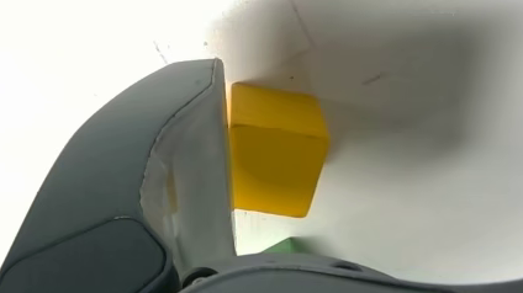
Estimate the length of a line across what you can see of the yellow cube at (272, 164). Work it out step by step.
True size ≈ 5.5 cm
Opposite edges: (265, 213), (283, 90)
Size in the image = √((283 - 265)² + (213 - 90)²) = 124 px
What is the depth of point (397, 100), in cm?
22.1
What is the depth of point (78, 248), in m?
0.071
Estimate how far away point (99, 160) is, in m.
0.086
